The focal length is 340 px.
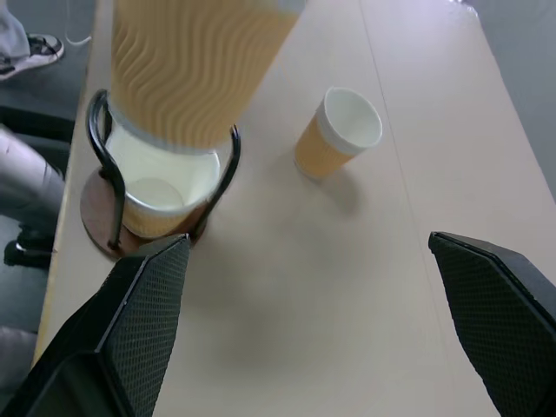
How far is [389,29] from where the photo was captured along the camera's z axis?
23.18 inches

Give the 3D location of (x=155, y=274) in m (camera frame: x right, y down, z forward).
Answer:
(-0.027, 0.015, 0.076)

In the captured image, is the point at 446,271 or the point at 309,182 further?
the point at 309,182

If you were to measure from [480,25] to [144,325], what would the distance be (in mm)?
974

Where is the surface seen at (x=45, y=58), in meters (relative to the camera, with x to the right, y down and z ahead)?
(-0.658, -0.433, 0.976)

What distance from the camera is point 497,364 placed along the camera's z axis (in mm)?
72

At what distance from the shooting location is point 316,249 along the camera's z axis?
36.6 centimetres

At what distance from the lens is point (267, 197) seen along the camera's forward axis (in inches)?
14.29

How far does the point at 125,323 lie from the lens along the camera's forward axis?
0.204 ft

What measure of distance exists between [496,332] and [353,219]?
0.33 meters

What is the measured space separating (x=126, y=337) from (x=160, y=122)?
0.377ft

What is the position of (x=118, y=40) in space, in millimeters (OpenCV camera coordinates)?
(-61, -66, 132)

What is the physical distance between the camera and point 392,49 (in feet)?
1.87

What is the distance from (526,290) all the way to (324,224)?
317 millimetres

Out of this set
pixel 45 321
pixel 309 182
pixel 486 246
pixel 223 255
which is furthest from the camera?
pixel 309 182

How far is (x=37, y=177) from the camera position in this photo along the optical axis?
0.45m

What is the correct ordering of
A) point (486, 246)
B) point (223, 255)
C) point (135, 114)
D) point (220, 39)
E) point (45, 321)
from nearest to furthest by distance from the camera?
1. point (486, 246)
2. point (220, 39)
3. point (135, 114)
4. point (45, 321)
5. point (223, 255)

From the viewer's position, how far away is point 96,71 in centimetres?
32.8

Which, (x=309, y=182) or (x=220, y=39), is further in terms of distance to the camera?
(x=309, y=182)

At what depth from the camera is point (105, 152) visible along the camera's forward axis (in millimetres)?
177

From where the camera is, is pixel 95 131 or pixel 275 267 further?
pixel 275 267

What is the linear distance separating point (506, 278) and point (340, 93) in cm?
31.0
